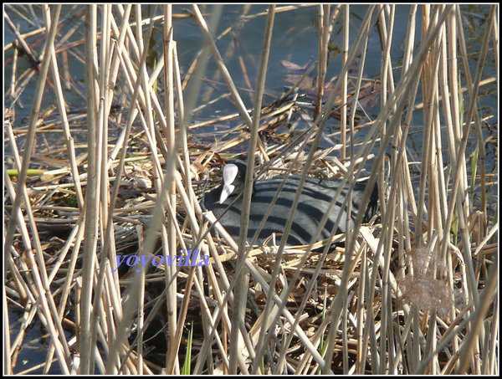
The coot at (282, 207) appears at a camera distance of 143.1 cm.
